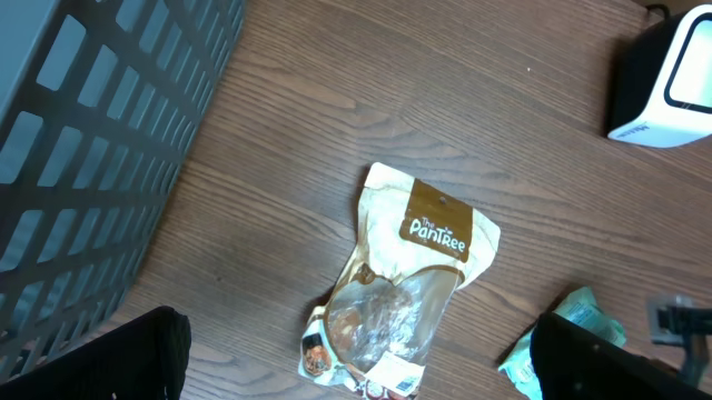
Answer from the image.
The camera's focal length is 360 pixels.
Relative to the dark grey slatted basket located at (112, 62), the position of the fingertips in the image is lower.
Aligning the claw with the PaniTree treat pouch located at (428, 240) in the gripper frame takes 0.065 meters right and 0.105 meters down.
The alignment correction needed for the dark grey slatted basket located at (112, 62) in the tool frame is 0.112 meters left and 0.057 meters up.
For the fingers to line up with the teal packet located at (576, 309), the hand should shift 0.228 meters right.
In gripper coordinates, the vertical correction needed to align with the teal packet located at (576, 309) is 0.194 meters down.
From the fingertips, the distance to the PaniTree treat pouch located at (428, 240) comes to 0.244 meters.
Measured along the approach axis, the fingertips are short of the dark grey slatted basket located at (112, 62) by 0.104 meters.
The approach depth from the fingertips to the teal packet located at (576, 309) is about 0.216 meters.
